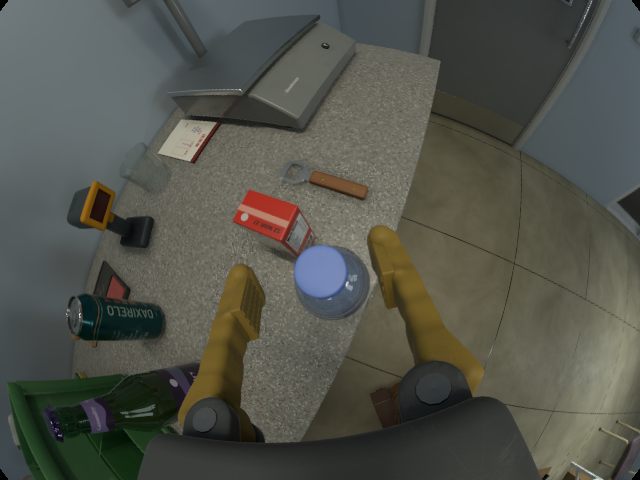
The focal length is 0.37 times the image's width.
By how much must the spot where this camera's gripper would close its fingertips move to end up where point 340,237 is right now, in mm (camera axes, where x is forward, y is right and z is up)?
(190, 32, 20)

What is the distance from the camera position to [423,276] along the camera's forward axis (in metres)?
1.144

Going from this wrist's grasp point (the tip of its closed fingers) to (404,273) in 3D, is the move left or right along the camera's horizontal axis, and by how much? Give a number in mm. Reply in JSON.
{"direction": "right", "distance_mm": 39}

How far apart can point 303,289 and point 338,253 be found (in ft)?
0.094

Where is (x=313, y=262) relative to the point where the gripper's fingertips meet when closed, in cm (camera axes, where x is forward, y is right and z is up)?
(0.1, 0.0, 0.3)

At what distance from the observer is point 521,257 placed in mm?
1058

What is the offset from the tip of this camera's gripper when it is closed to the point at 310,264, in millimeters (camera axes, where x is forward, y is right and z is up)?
(1, -1, 2)

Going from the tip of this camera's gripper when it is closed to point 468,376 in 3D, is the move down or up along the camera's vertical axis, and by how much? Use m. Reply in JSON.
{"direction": "down", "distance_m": 0.020}

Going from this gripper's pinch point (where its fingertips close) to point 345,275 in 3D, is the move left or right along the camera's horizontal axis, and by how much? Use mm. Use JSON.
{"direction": "right", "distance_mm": 18}

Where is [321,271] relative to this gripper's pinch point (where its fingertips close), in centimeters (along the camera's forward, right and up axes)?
(-0.1, 0.5, -0.2)

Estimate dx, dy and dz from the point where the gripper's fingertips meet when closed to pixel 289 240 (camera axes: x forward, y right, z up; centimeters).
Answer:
(10.8, -2.7, 1.6)

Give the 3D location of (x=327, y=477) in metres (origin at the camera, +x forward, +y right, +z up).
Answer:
(0.026, 0.001, -0.040)

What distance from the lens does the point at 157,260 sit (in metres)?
0.367

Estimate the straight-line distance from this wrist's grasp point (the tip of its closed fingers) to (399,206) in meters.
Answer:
0.232

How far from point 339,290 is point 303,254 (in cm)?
3.0

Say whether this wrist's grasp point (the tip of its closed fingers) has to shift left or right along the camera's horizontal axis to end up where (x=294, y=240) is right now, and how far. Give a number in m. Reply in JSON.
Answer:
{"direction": "left", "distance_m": 0.023}

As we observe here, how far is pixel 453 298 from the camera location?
1.083 metres

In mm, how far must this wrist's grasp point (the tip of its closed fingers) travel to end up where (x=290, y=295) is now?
191

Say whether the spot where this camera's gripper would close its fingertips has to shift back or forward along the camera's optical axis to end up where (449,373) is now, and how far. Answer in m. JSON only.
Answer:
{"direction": "back", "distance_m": 0.088}

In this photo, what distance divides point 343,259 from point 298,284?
29mm
